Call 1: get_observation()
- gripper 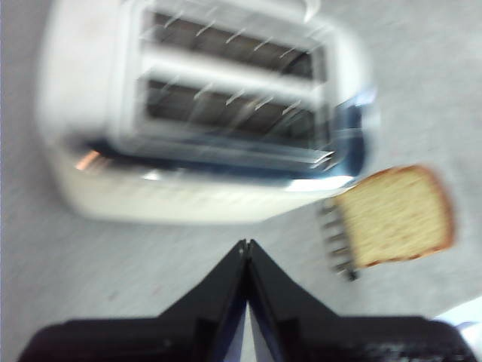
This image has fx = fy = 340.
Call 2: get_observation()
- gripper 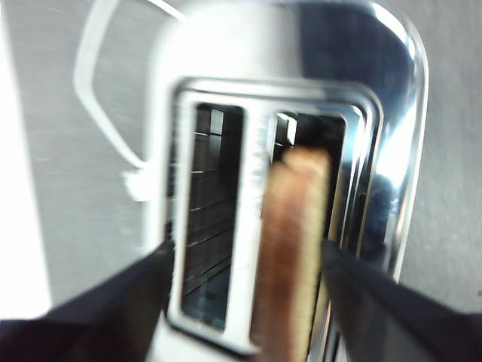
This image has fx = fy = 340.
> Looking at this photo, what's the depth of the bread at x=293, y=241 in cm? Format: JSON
{"answer_cm": 18.5}
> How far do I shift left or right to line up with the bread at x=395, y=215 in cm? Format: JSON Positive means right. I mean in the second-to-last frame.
{"right_cm": 17.8}
